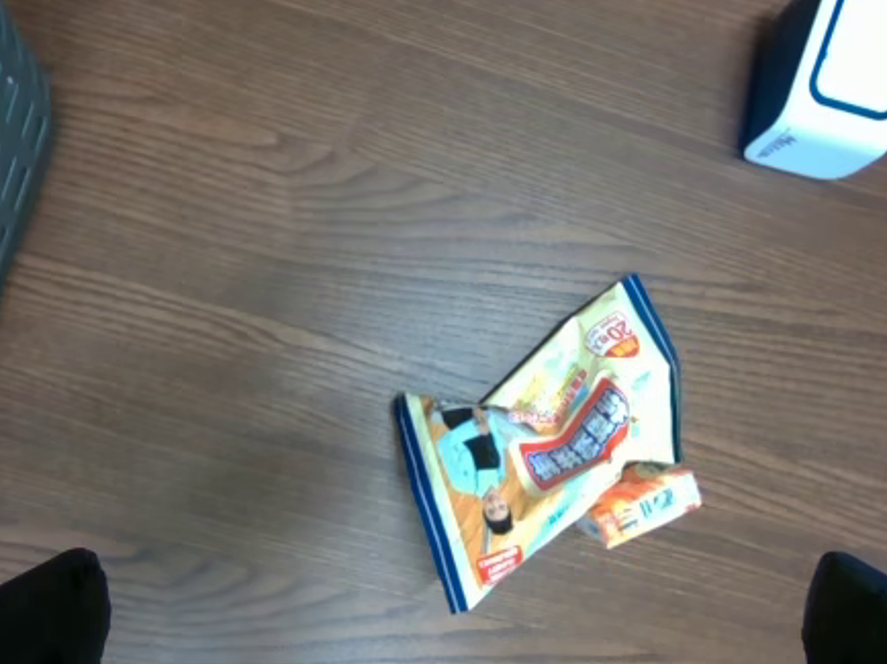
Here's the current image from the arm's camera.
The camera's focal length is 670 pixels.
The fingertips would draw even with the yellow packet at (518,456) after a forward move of 278mm.
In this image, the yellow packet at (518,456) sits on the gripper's right.
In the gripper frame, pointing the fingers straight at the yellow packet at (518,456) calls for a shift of 45mm to the right and 170mm down.
